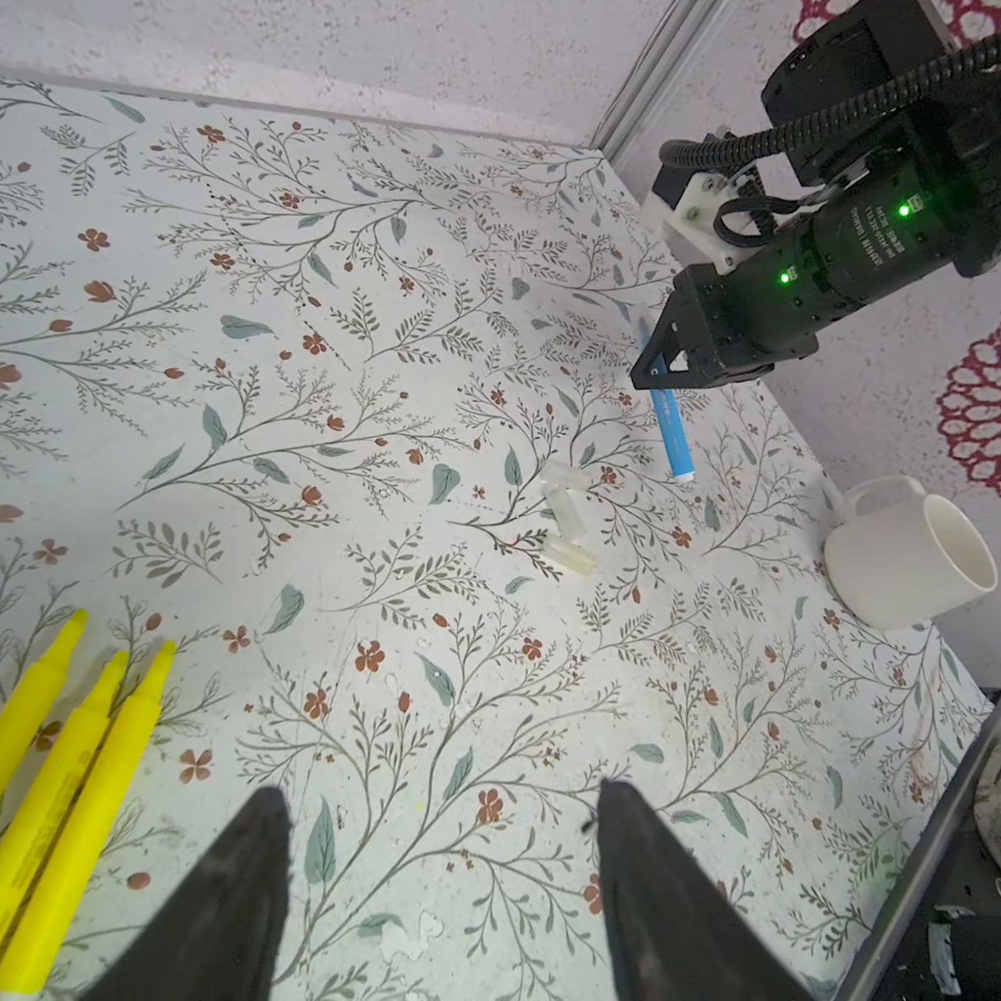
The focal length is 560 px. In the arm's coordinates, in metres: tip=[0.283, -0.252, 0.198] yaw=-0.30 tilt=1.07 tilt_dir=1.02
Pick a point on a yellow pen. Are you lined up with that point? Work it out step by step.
Yellow pen: pixel (60, 887)
Spot straight below the gripper: (280, 843)
Gap right in the picture ≈ -0.077 m
Gap up in the picture ≈ -0.013 m
Picture right, in the arm's axes = (cos(yaw), sin(yaw)) = (cos(-0.30), sin(-0.30)) = (0.955, -0.296)
Picture up, in the arm's axes = (-sin(yaw), cos(yaw)) = (0.296, 0.955)
Move = gap right * picture right + gap up * picture up = -0.077 * (0.955, -0.296) + (-0.013) * (0.296, 0.955) = (-0.077, 0.010) m
Goal = tip + move = (0.283, -0.252) + (-0.077, 0.010) = (0.206, -0.242) m
Distance to move = sqrt((-0.077)^2 + 0.010^2) = 0.078 m
Lined up (within 0.02 m)? 0.078 >= 0.02, so no
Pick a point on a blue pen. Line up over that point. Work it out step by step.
Blue pen: pixel (666, 411)
Spot straight below the gripper: (280, 843)
Gap right in the picture ≈ 0.232 m
Gap up in the picture ≈ 0.262 m
Picture right, in the arm's axes = (cos(yaw), sin(yaw)) = (cos(-0.30), sin(-0.30)) = (0.955, -0.296)
Picture up, in the arm's axes = (-sin(yaw), cos(yaw)) = (0.296, 0.955)
Move = gap right * picture right + gap up * picture up = 0.232 * (0.955, -0.296) + 0.262 * (0.296, 0.955) = (0.299, 0.182) m
Goal = tip + move = (0.283, -0.252) + (0.299, 0.182) = (0.582, -0.070) m
Distance to move = sqrt(0.299^2 + 0.182^2) = 0.350 m
Lined up before moving (within 0.02 m)? 0.350 >= 0.02, so no
